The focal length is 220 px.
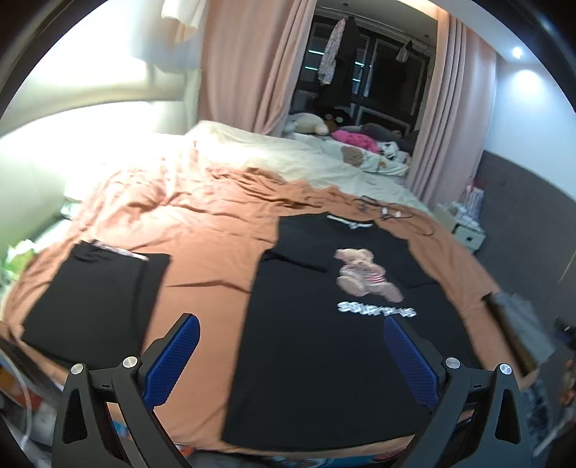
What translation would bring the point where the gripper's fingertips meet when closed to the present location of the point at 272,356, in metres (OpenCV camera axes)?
(-0.026, 0.132, 0.187)

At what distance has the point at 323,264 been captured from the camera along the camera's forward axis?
555 mm

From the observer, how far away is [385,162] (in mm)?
1618

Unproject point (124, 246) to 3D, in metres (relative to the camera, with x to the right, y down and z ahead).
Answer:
(-0.428, -0.008, 0.456)

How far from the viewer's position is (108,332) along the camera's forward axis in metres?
0.250

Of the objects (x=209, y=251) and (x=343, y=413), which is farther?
(x=209, y=251)

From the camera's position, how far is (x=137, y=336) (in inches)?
10.82

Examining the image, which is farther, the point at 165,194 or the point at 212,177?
the point at 212,177

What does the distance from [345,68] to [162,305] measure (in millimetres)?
2074

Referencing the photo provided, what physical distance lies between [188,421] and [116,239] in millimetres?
498

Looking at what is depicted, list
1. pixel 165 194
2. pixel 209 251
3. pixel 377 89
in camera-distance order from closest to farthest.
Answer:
1. pixel 209 251
2. pixel 165 194
3. pixel 377 89

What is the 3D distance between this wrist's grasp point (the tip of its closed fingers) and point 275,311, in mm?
281

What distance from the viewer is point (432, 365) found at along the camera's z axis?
6.0 cm

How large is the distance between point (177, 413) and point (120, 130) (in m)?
1.191

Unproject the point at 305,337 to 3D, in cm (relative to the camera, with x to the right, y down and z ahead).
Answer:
(2.7, 15.0, 36.2)

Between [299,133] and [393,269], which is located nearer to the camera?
[393,269]

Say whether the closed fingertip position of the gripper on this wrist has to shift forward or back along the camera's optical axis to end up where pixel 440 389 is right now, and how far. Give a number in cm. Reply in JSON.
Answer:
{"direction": "back", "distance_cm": 7.9}

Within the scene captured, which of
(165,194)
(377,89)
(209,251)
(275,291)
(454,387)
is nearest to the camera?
(454,387)

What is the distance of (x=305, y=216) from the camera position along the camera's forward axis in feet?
2.423

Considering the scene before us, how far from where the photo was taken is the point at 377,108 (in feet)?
6.728

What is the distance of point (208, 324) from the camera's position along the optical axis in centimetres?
35.2

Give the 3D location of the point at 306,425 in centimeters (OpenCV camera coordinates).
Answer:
(2.3, 23.7, 22.9)

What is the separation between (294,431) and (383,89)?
2931mm

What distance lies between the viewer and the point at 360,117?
2.132 m

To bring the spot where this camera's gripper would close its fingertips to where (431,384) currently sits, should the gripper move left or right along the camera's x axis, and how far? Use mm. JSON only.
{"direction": "right", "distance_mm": 50}

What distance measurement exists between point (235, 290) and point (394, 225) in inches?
27.01

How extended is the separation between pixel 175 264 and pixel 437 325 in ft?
2.079
